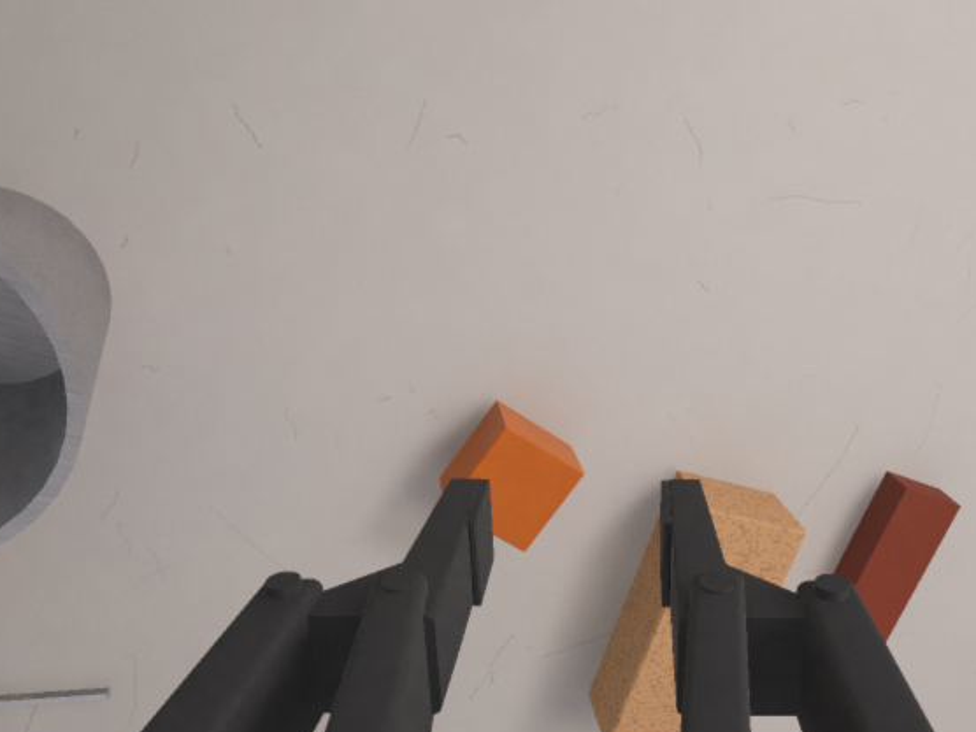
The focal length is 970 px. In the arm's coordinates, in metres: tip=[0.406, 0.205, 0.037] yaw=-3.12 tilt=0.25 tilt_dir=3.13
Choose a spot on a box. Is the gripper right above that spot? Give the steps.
Box: at (643, 627)
Where the gripper would land: (488, 313)
Error right in the image: about 0.043 m
Error up in the image: about -0.103 m
Image right, in the arm's axes = (cos(yaw), sin(yaw)) = (cos(-3.12), sin(-3.12)) = (-1.000, -0.022)
Image up, in the arm's axes = (-sin(yaw), cos(yaw)) = (0.022, -1.000)
Move = error right * image right + error up * image up = 0.043 * (-1.000, -0.022) + (-0.103) * (0.022, -1.000) = (-0.045, 0.102) m
New position = tip + move = (0.406, 0.205) + (-0.045, 0.102) = (0.361, 0.307) m
Distance to move = sqrt((-0.045)^2 + 0.102^2) = 0.111 m
Lined up (within 0.02 m)? 0.111 >= 0.02, so no
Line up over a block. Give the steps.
Block: at (516, 473)
Where the gripper would land: (488, 313)
Error right in the image: about 0.004 m
Error up in the image: about -0.043 m
Image right, in the arm's axes = (cos(yaw), sin(yaw)) = (cos(-3.12), sin(-3.12)) = (-1.000, -0.022)
Image up, in the arm's axes = (-sin(yaw), cos(yaw)) = (0.022, -1.000)
Move = error right * image right + error up * image up = 0.004 * (-1.000, -0.022) + (-0.043) * (0.022, -1.000) = (-0.005, 0.043) m
New position = tip + move = (0.406, 0.205) + (-0.005, 0.043) = (0.401, 0.248) m
Distance to move = sqrt((-0.005)^2 + 0.043^2) = 0.043 m
Lined up to begin with (within 0.02 m)? 0.043 >= 0.02, so no
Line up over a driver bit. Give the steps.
Driver bit: at (32, 697)
Where the gripper would land: (488, 313)
Error right in the image: about -0.142 m
Error up in the image: about -0.109 m
Image right, in the arm's axes = (cos(yaw), sin(yaw)) = (cos(-3.12), sin(-3.12)) = (-1.000, -0.022)
Image up, in the arm's axes = (-sin(yaw), cos(yaw)) = (0.022, -1.000)
Move = error right * image right + error up * image up = -0.142 * (-1.000, -0.022) + (-0.109) * (0.022, -1.000) = (0.140, 0.112) m
New position = tip + move = (0.406, 0.205) + (0.140, 0.112) = (0.546, 0.317) m
Distance to move = sqrt(0.140^2 + 0.112^2) = 0.179 m
Lined up to begin with (within 0.02 m)? 0.179 >= 0.02, so no
